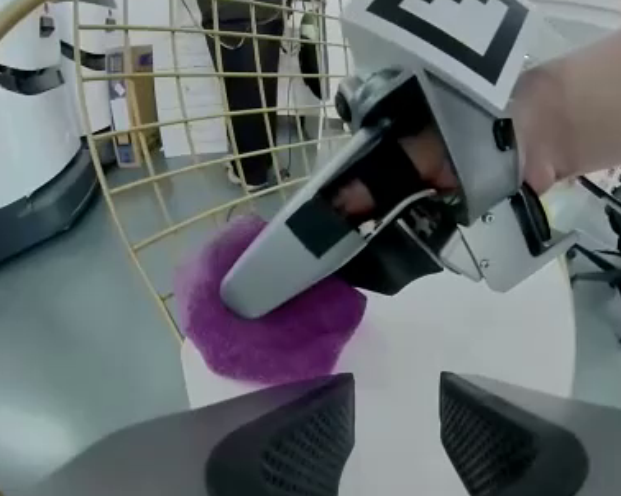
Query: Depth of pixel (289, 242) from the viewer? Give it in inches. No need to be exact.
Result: Roughly 5 in.
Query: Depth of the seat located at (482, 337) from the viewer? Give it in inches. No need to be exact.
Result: Roughly 7 in.
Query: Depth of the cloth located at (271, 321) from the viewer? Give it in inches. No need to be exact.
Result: Roughly 6 in.
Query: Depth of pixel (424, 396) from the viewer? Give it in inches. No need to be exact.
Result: Roughly 6 in.
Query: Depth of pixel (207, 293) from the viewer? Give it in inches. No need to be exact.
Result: Roughly 6 in.
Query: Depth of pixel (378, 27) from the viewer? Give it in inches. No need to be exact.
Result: Roughly 3 in.
